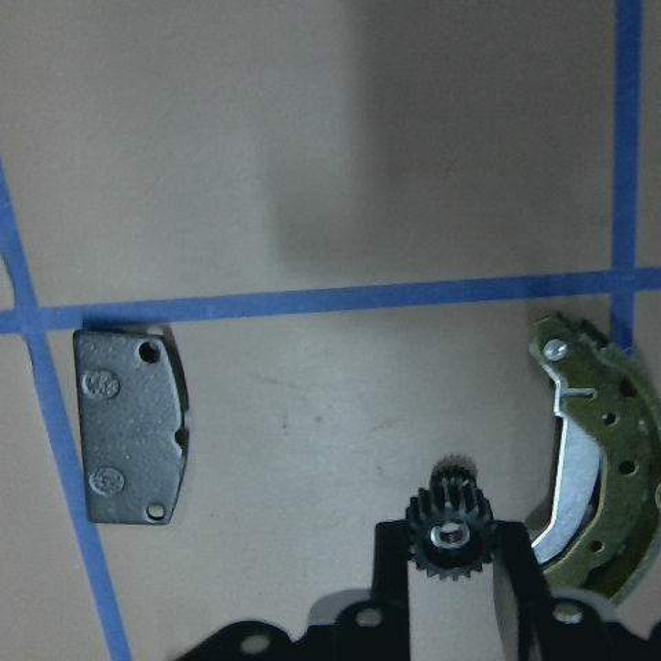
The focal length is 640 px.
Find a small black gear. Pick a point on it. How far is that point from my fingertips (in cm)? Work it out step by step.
Where the fingertips would meet: at (449, 562), depth ≈ 16.0 cm
Small black gear: at (449, 517), depth ≈ 15.4 cm
Ahead = object depth − fingertip depth = 15.4 − 16.0 = -0.6 cm
Right of the fingertips ≈ -0.1 cm
Down from the fingertips ≈ -1.3 cm
Straight-line distance = √(ahead² + right² + down²) = √((-0.6)² + (-0.1)² + (-1.3)²) = 1.4 cm
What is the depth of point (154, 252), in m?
0.249
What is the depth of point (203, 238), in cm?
24.8
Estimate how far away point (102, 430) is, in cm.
26.1
